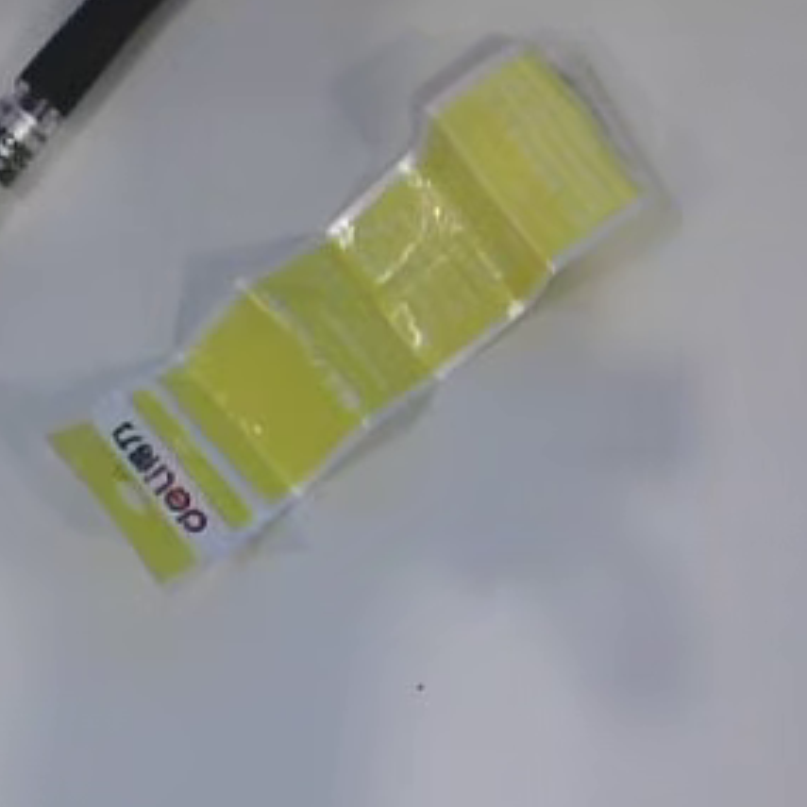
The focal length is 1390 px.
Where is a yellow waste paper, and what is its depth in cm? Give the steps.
Position in the image: (519, 176)
Edge pixels: (305, 252), (420, 392)
Apparent size = sqrt((420 - 305)^2 + (392 - 252)^2) = 181 px
True size: about 3.5 cm
Distance from the camera = focal length * true size / apparent size = 1390 * 3.5 / 181 = 26.9 cm
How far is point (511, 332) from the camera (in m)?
0.275
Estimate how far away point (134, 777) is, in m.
0.280
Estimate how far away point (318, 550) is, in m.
0.277
